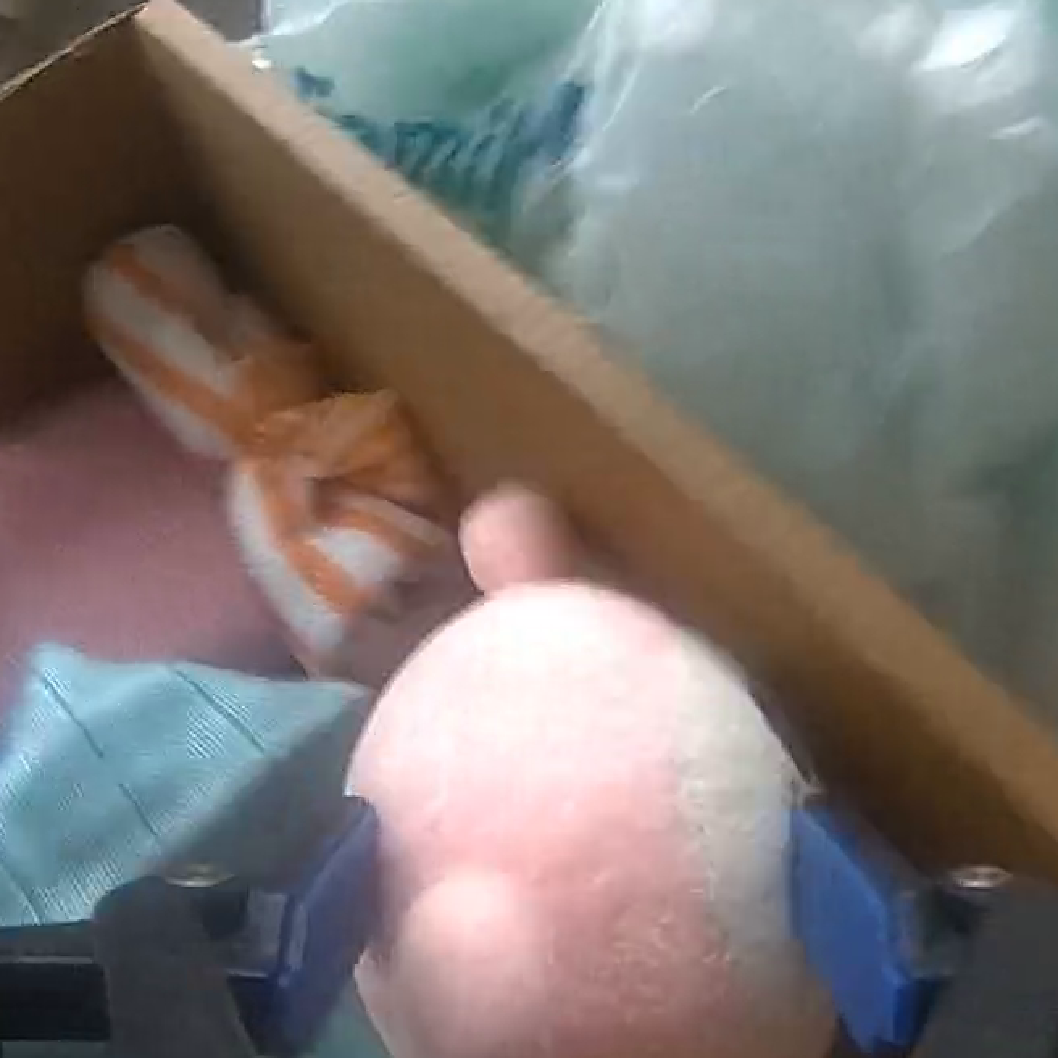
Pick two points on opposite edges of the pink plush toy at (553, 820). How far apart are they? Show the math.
True size ≈ 5.0 cm
Endpoints: (380, 829), (797, 809)
Size in the image = √((797 - 380)² + (829 - 809)²) = 417 px
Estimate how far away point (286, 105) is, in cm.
22.6
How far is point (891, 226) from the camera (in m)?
0.187
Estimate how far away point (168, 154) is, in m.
0.287
